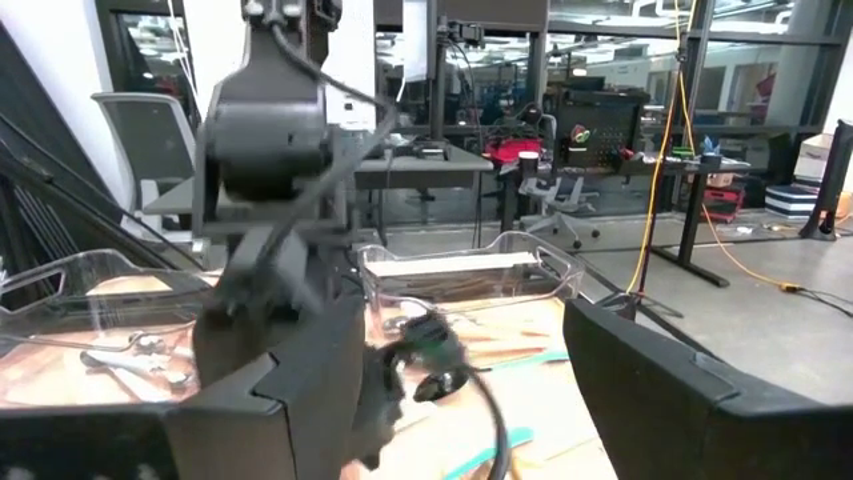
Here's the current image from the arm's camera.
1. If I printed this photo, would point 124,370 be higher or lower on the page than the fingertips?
lower
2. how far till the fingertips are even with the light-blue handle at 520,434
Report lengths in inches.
about 8.5 in
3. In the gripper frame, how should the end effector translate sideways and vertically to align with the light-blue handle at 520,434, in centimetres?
6.9 cm to the right, 25.7 cm down
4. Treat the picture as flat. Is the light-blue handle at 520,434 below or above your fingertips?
below
